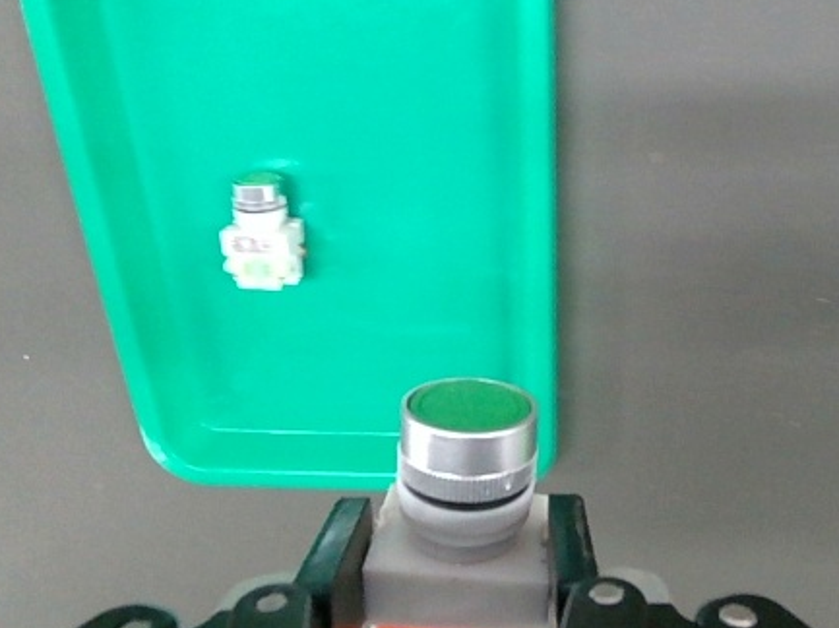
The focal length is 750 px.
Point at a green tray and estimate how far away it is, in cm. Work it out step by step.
Location: (367, 61)
Endpoints: (80, 213), (552, 196)
Span in pixels = √((552 − 80)² + (213 − 196)²) = 472 px
Real span ≈ 26.2 cm
Distance from the camera = focal length × real span / span in pixels = 750 × 26.2 / 472 = 41.6 cm
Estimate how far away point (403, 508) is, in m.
0.14
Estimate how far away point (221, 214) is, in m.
0.44
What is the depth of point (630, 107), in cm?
39.7
